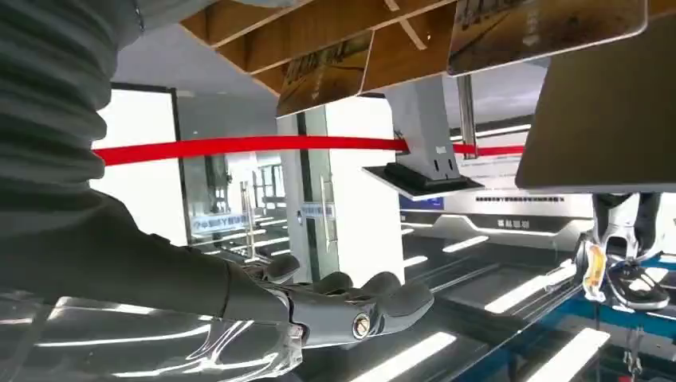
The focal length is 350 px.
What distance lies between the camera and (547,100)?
0.526ft

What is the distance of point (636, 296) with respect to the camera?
1.693 meters

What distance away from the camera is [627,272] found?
169.9 centimetres

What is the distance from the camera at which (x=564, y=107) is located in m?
0.153

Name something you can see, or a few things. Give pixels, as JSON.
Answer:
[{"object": "rack", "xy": [319, 33]}]

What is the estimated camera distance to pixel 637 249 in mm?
1482
